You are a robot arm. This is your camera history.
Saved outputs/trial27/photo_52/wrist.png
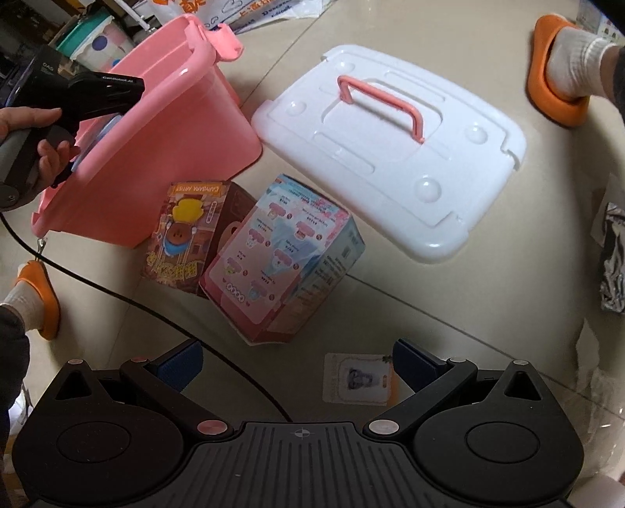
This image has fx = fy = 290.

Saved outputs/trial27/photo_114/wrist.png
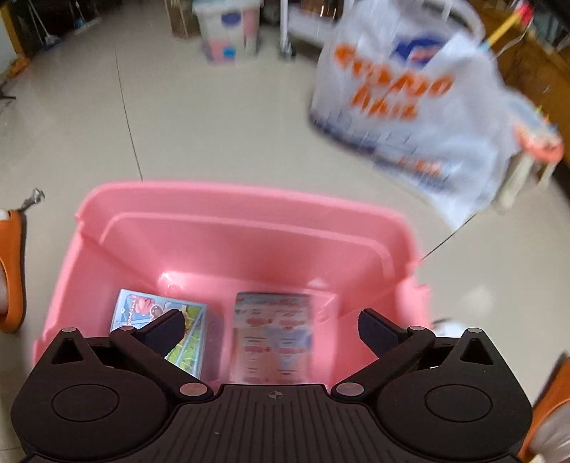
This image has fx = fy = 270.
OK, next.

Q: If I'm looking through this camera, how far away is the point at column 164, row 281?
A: 313 mm
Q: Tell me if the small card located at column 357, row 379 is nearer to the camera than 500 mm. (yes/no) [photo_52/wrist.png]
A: yes
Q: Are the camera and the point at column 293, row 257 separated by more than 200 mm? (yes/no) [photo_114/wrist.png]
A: yes
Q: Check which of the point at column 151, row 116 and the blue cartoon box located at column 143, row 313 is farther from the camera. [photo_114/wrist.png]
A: the point at column 151, row 116
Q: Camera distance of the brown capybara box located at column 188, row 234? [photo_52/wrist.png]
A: 250 mm
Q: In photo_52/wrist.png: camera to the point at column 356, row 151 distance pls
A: 269 mm
